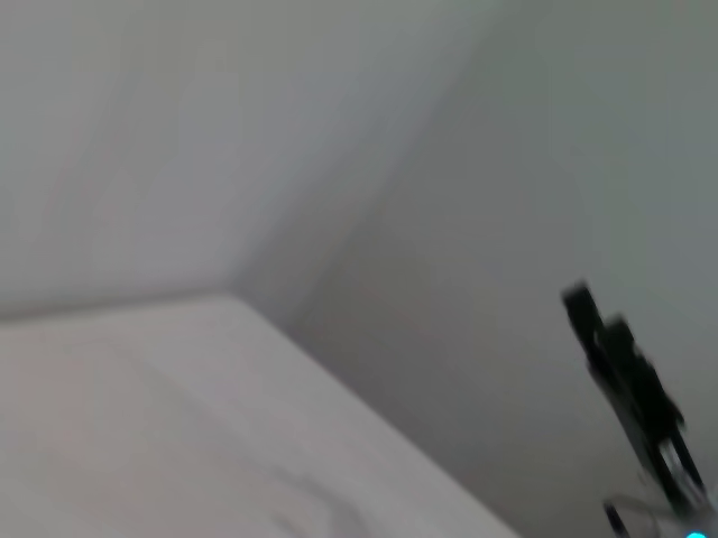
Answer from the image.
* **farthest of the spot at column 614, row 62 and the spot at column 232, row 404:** the spot at column 614, row 62
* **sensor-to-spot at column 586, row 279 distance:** 36.8 inches
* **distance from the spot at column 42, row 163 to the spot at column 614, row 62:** 29.2 inches
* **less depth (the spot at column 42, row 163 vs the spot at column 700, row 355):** the spot at column 42, row 163
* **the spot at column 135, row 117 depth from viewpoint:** 18.8 inches
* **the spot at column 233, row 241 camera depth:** 28.7 inches
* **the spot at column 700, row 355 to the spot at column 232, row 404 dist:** 24.5 inches
